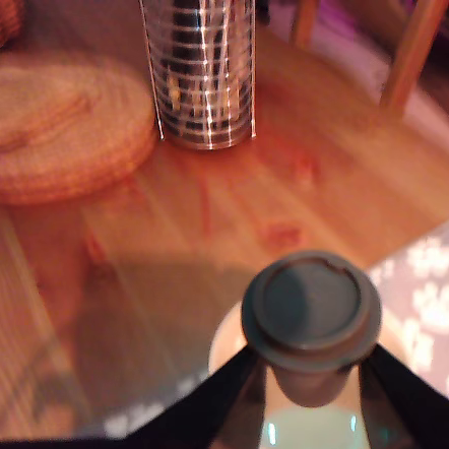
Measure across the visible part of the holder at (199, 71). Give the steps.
Real span ≈ 8.7 cm
Edges: (150, 75), (254, 75)
Apparent span = 254 - 150 = 104 px
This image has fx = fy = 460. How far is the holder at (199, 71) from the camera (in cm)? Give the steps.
Depth = focal length · real span / apparent span = 460 · 8.7 / 104 = 38.5 cm
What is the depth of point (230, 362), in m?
0.11
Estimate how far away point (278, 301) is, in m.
0.11
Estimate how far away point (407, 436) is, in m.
0.08
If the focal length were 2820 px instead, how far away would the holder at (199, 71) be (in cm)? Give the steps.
Depth = focal length · real span / apparent span = 2820 · 8.7 / 104 = 235.9 cm
